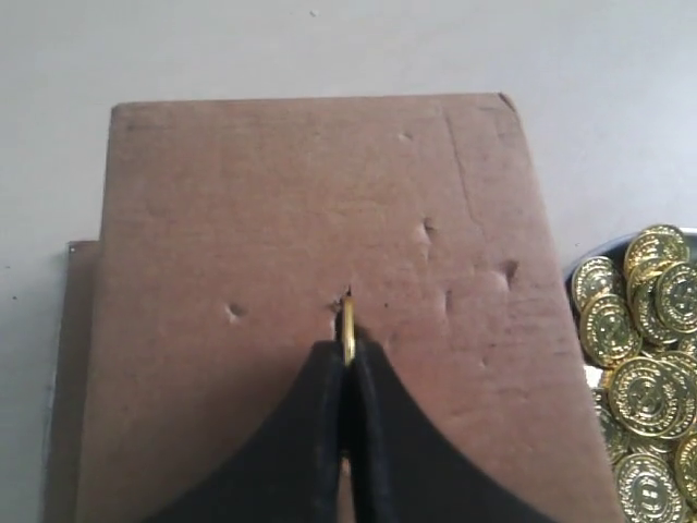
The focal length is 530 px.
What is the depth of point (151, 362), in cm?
14.1
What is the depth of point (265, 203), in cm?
16.0
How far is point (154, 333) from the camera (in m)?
0.14
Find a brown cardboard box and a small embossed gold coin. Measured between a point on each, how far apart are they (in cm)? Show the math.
Brown cardboard box: pixel (247, 209), depth ≈ 15.9 cm
Small embossed gold coin: pixel (645, 398), depth ≈ 24.4 cm
Offset in the image plane ≈ 18.3 cm
Depth offset = 24.4 - 15.9 = 8.5 cm
Straight-line distance = sqrt(offset in the image plane^2 + depth offset^2) = sqrt(18.3^2 + 8.5^2) = 20.2 cm
